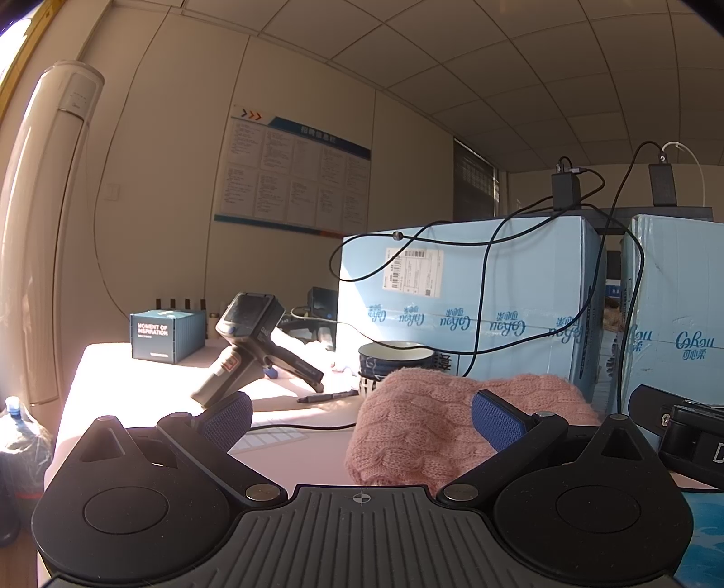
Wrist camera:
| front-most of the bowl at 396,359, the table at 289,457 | the table |
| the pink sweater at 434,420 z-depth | 0.8ft |
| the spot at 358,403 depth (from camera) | 1.6ft |
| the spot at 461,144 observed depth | 11.0ft |
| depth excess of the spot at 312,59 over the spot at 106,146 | 2.5ft |
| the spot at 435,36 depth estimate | 5.5ft |
